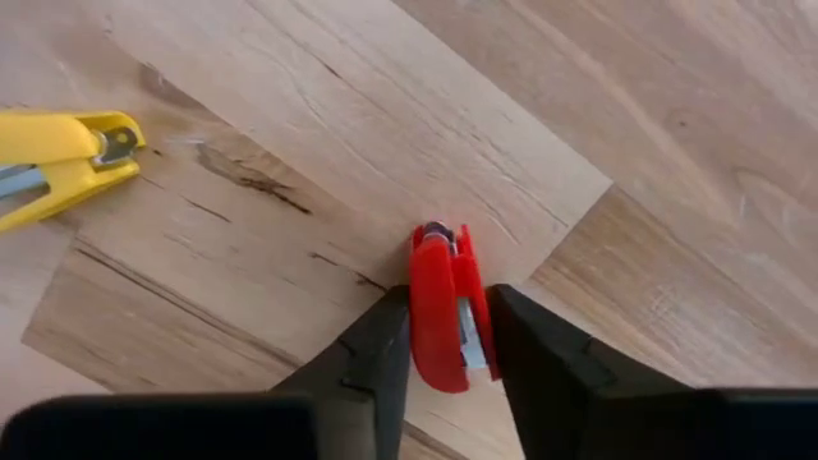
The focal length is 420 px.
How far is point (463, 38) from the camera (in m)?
0.09
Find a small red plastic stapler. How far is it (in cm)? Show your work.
Position in the image: (445, 307)
Endpoints: (433, 221), (460, 393)
Size in pixels = √((460 − 433)² + (393 − 221)²) = 174 px
Physical size ≈ 4.0 cm
Distance from the camera = focal length × physical size / size in pixels = 420 × 4.0 / 174 = 9.7 cm
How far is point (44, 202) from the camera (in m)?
0.09
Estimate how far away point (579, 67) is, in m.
0.09
